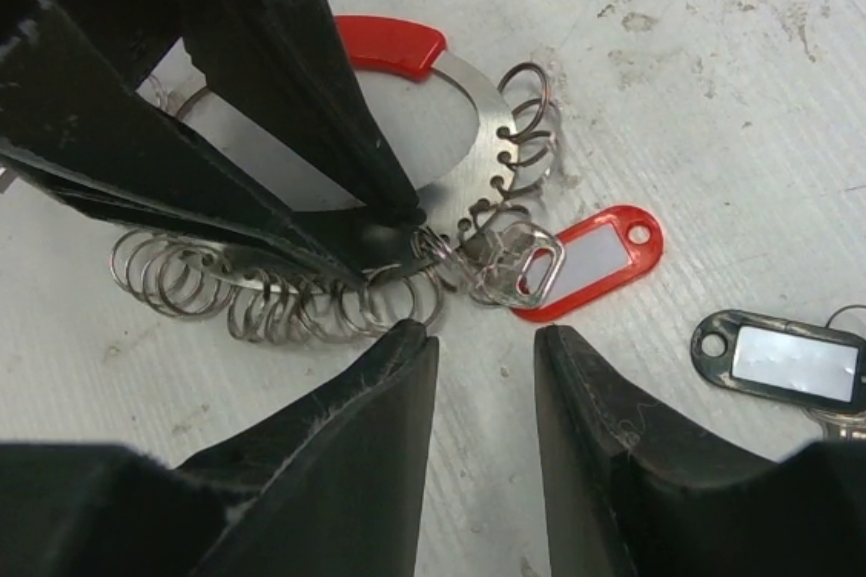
### Is the red oblong tag at (628,223) left or right of the robot hand?
Right.

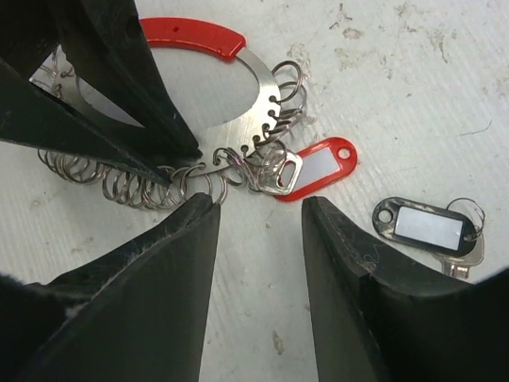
### Is the red oblong tag at (329,156) left or right of the robot hand?
Right.

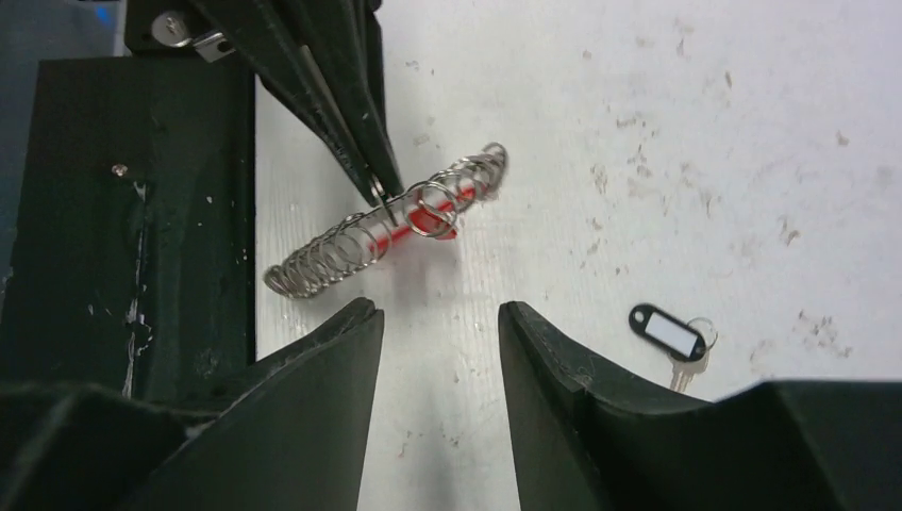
### Is the small key at (687,369) left or right of the robot hand?
Right.

